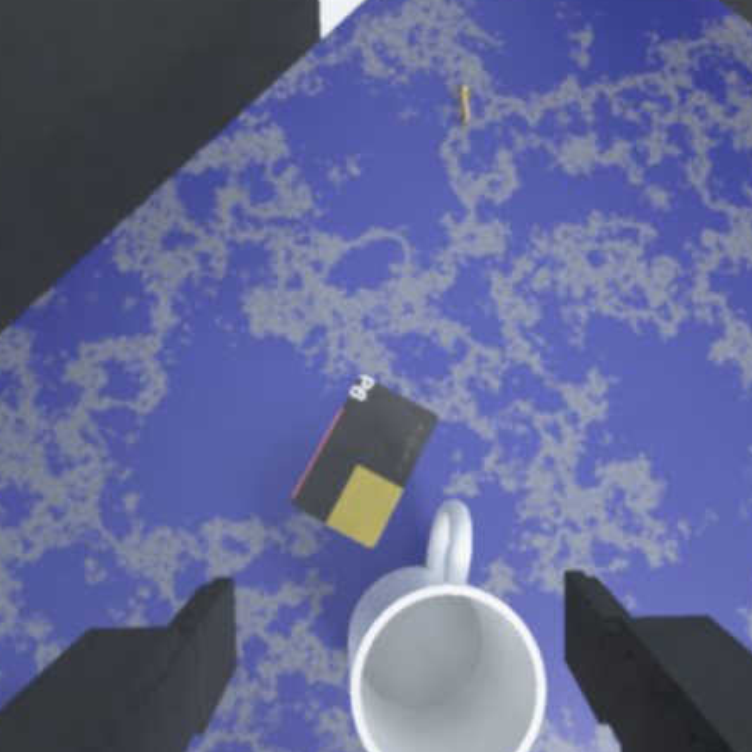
For alignment with the card, is a rightward move of the end effector required?
1) No
2) Yes
1)
Along the line the hand is pointing, how far ahead of the fingertips does the card lie?
1) 12.4 cm
2) 20.3 cm
2)
If the gripper moves 43 cm in the direction it points, is it still short of the bolt, or not?
1) No
2) Yes
1)
In the wrist cam view, is the card up or down from where the gripper points, and by how much?
0.7 cm up
